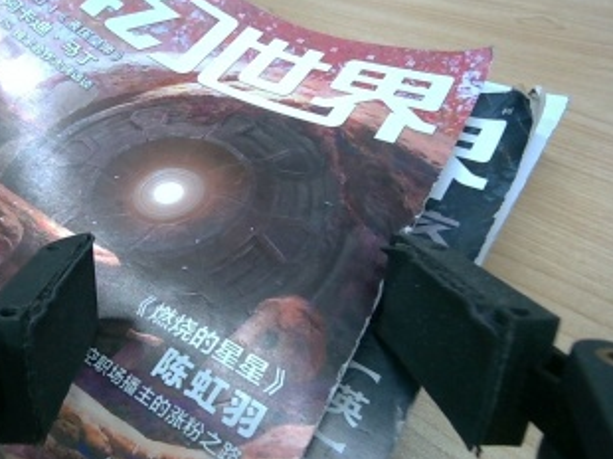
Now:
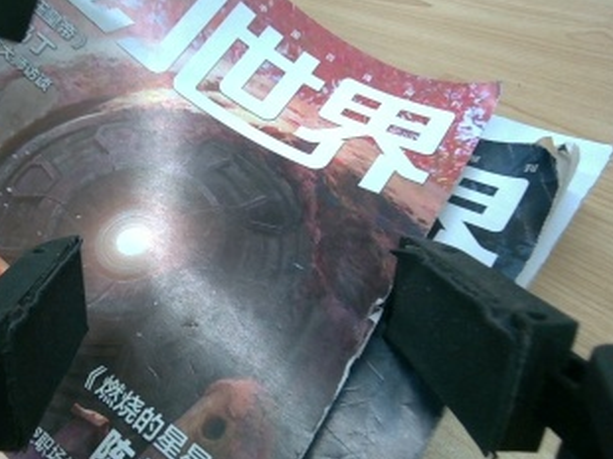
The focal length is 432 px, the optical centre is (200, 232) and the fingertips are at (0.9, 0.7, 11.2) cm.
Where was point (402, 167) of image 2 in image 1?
[411, 122]
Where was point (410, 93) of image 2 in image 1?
[411, 64]
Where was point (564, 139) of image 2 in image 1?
[532, 86]
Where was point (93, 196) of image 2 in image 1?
[130, 161]
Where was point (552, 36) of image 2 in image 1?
[504, 21]
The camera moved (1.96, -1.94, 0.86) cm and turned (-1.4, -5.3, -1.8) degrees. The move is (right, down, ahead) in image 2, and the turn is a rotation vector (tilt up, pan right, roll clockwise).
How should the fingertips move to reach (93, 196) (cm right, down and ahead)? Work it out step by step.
Same point in image 1: (130, 161)
Lens distortion: small
With the camera's turn undone = (130, 161) rotated by (1.4, 5.3, 1.8) degrees = (173, 149)
Shift in x = 173 - 93 = 80 px
Pixels from centre = 173 - 200 = -27 px
Depth = (focal length * move right - pixels from centre * move ahead) / shift = (432 * 1.96 - (-27) * 0.86) / 80 = (846.72 - (-23.22)) / 80 = 869.94 / 80 = 10.9 cm
Right of the camera = (x - centre x) * depth / focal length = (93 - 200) * 10.9 / 432 = -2.7 cm
Down from the camera = (y - centre y) * depth / focal length = (196 - 232) * 10.9 / 432 = -0.9 cm
Offset = (right, down, depth) - fingertips = (-2.7, -0.9, 10.9) - (0.9, 0.7, 11.2) = (-3.6, -1.6, -0.3) cm
Would closing now pinch that exact spot? maybe
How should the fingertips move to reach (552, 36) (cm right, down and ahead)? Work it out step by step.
Same point in image 1: (504, 21)
Lens distortion: small
With the camera's turn undone = (504, 21) rotated by (1.4, 5.3, 1.8) degrees = (580, 2)
Shift in y = 2 - 36 = -34 px
Pixels from centre = 2 - 232 = -230 px
Depth = (focal length * move down - pixels from centre * move ahead) / shift = (432 * (-1.94) - (-230) * 0.86) / (-34) = (-838.08 - (-197.8)) / (-34) = -640.28 / (-34) = 18.8 cm
Right of the camera: about 15.5 cm
Down from the camera: about -8.6 cm
Offset = (right, down, depth) - fingertips = (15.5, -8.6, 18.8) - (0.9, 0.7, 11.2) = (14.6, -9.3, 7.6) cm
Would closing now pinch that exact spot? no
